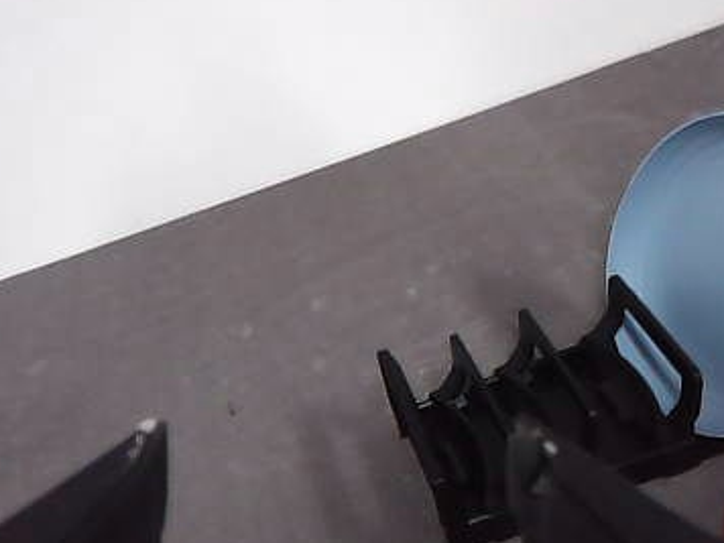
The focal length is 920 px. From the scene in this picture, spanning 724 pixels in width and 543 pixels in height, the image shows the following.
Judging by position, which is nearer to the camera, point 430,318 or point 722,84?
point 430,318

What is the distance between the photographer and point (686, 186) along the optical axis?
62.0 cm

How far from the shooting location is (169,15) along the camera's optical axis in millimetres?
814

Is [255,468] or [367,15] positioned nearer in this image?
[255,468]

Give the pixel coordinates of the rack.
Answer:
(509,426)

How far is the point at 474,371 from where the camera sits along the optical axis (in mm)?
609

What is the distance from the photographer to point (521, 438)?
0.422 ft

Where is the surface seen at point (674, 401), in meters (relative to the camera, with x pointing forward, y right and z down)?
(0.606, 0.202, 0.084)

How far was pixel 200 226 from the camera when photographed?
91.5 cm

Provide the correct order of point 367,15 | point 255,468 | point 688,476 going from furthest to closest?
point 367,15, point 255,468, point 688,476

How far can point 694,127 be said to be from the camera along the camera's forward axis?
59.2cm

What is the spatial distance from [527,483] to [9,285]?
2.848 ft

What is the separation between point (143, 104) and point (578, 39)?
0.442 metres

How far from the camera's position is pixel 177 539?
0.640 meters

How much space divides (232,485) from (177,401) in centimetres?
10.4

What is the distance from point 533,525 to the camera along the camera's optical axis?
12.0 centimetres

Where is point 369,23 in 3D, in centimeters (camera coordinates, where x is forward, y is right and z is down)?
(87.2, 0.7, -23.5)

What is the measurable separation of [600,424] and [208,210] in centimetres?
47.7
